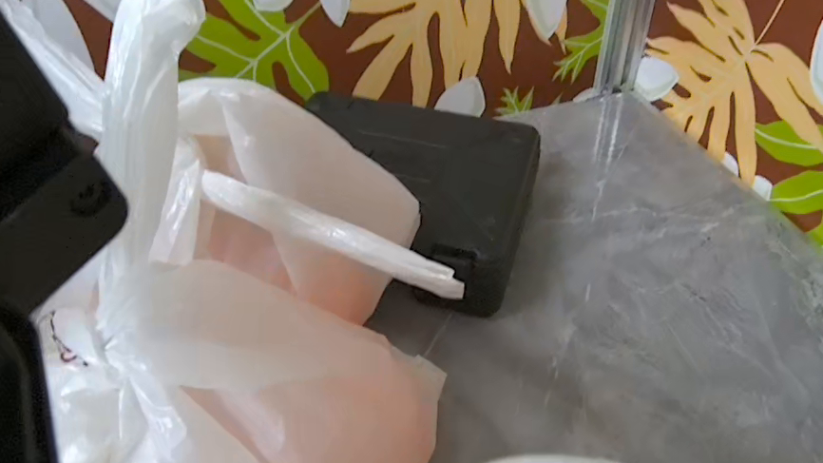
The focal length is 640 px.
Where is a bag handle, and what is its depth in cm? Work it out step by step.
Location: (273, 211)
Edge pixels: (202, 184), (463, 285)
Span in the image = √((463 - 202)² + (285 - 184)²) = 280 px
True span ≈ 16.0 cm
Distance = focal length · true span / span in the image = 640 · 16.0 / 280 = 36.6 cm
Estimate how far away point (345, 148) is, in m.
0.405
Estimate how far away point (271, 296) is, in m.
0.303
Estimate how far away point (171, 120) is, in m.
0.295
